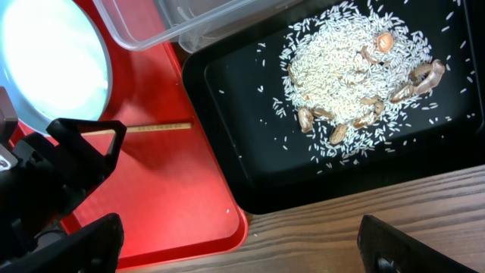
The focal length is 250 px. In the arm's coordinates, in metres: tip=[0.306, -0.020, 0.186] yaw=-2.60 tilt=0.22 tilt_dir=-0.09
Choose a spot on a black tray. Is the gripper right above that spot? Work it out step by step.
Black tray: pixel (275, 182)
Going straight down, the gripper lands at: (272, 117)
Offset right in the picture ≈ 0.007 m
Offset up in the picture ≈ -0.081 m
Picture right, in the arm's axes = (cos(yaw), sin(yaw)) = (cos(-2.60), sin(-2.60)) = (-0.857, -0.516)
Picture up, in the arm's axes = (-sin(yaw), cos(yaw)) = (0.516, -0.857)
Move = offset right * picture right + offset up * picture up = 0.007 * (-0.857, -0.516) + (-0.081) * (0.516, -0.857) = (-0.048, 0.066) m
Goal = tip + move = (0.306, -0.020) + (-0.048, 0.066) = (0.258, 0.046) m
Distance to move = sqrt((-0.048)^2 + 0.066^2) = 0.082 m
Lined up (within 0.02 m)? 0.082 >= 0.02, so no
